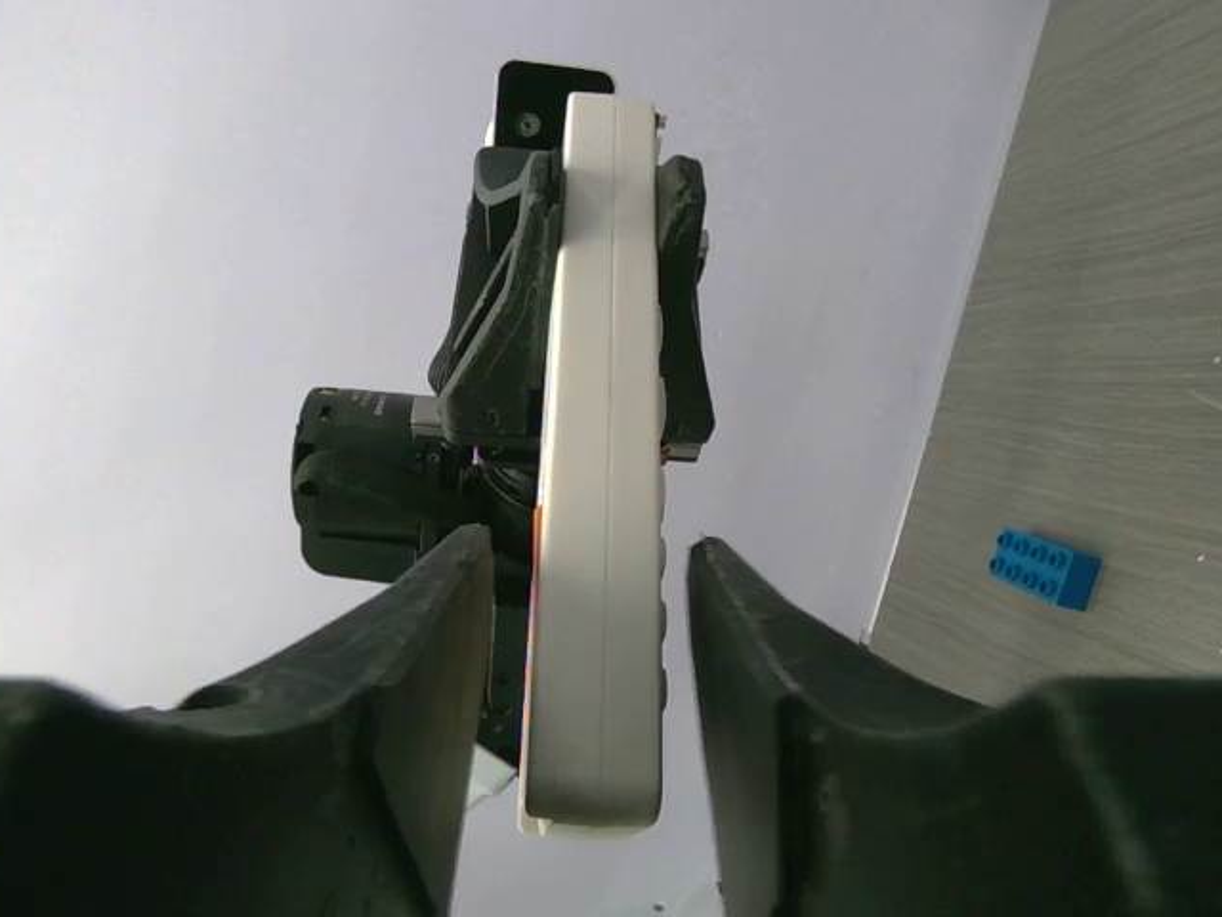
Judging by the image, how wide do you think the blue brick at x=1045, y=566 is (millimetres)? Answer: Around 35 mm.
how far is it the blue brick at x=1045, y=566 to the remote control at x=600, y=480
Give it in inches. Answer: Around 16.5 in.
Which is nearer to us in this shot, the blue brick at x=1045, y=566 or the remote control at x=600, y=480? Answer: The remote control.
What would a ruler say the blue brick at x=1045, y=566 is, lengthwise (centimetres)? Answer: Around 5.9 cm.
